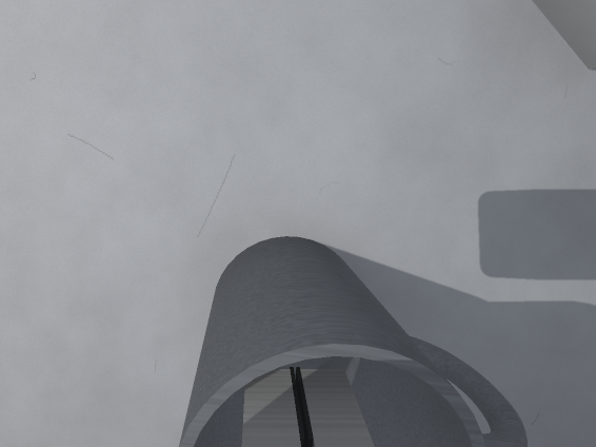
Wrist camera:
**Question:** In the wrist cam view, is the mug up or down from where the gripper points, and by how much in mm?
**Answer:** 19 millimeters up

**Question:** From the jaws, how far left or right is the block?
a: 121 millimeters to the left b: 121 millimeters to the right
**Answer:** b

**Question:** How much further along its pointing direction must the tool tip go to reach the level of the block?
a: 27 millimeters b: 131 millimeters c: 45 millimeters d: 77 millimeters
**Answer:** d

